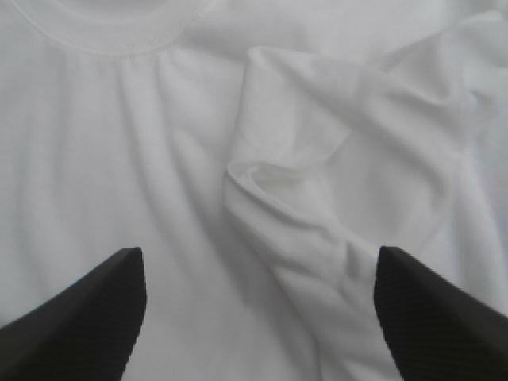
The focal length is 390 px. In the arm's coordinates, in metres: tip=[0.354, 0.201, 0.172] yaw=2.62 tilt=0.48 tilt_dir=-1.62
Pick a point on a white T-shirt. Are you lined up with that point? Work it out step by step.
White T-shirt: pixel (99, 198)
Spot straight below the gripper: (292, 244)
Error right in the image ≈ -0.125 m
Error up in the image ≈ 0.021 m
Image right, in the arm's axes = (cos(yaw), sin(yaw)) = (cos(2.62), sin(2.62)) = (-0.867, 0.498)
Image up, in the arm's axes = (-sin(yaw), cos(yaw)) = (-0.498, -0.867)
Move = error right · image right + error up · image up = -0.125 · (-0.867, 0.498) + 0.021 · (-0.498, -0.867) = (0.098, -0.080) m
New position = tip + move = (0.354, 0.201) + (0.098, -0.080) = (0.452, 0.121) m
Length of the move = √(0.098² + (-0.080)²) = 0.127 m
Lined up (within 0.02 m)? 0.127 ≥ 0.02, so no
